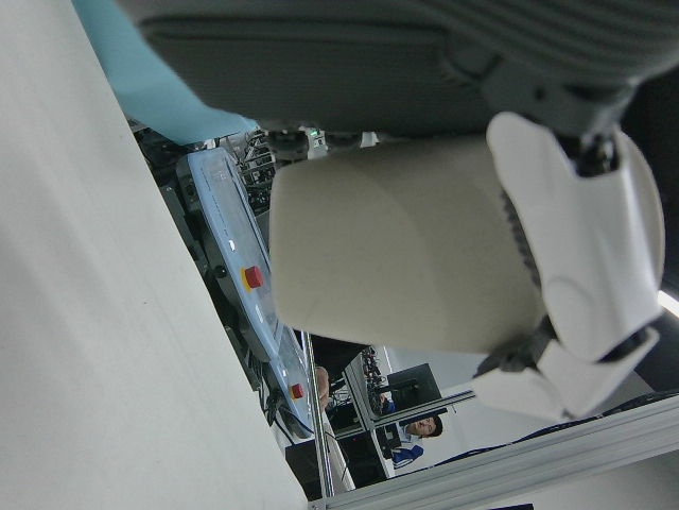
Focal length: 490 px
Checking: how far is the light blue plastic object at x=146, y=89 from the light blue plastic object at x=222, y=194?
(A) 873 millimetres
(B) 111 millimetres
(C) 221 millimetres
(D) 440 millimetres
(C)
